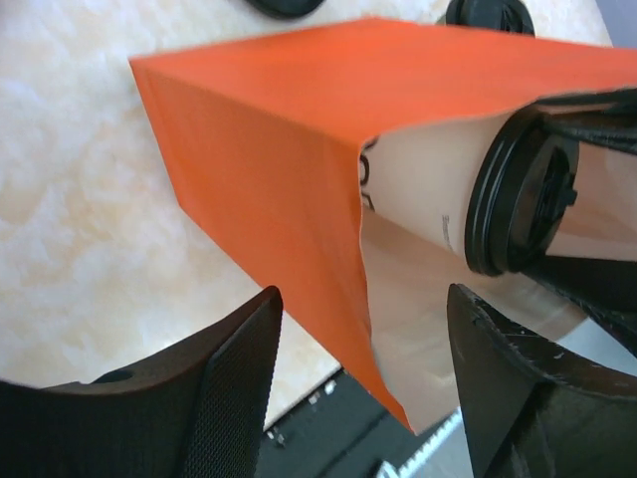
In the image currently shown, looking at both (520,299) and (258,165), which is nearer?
(258,165)

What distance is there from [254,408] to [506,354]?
6.5 cm

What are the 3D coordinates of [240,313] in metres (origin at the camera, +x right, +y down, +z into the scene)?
(-0.021, 0.020, 0.119)

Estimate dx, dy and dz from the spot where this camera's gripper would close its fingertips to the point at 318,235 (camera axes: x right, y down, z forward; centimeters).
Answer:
(-1.6, -2.1, 0.7)

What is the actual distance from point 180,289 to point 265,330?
0.242 metres

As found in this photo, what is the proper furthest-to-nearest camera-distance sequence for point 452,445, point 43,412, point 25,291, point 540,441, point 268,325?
point 452,445, point 25,291, point 268,325, point 540,441, point 43,412

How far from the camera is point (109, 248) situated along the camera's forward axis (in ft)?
1.089

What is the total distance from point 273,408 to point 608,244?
28.5 cm

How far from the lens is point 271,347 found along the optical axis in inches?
5.22

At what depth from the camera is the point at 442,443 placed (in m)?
0.426

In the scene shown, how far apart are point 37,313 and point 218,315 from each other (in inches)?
4.73

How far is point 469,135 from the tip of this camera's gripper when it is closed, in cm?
9.5

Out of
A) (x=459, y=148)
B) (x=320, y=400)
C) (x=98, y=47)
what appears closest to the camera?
(x=459, y=148)

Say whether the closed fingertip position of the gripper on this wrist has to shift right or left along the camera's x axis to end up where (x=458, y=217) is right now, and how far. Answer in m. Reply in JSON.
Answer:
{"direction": "right", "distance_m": 0.051}

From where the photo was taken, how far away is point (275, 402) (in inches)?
14.61

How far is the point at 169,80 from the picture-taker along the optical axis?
236mm

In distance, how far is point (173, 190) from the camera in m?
0.349

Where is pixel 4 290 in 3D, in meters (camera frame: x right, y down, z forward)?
(-0.207, 0.034, 0.306)

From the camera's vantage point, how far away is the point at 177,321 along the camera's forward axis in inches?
13.60

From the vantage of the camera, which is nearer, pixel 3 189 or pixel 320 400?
pixel 3 189

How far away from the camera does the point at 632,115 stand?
160 millimetres

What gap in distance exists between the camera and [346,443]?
1.268ft

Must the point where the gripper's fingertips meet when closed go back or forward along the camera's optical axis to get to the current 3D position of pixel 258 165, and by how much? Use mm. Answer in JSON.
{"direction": "forward", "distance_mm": 31}

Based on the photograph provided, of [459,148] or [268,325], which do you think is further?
[459,148]

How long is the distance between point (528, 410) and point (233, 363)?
0.061 meters

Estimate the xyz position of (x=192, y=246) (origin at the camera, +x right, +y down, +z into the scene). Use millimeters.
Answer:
(-99, 6, 355)

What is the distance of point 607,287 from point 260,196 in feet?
0.575
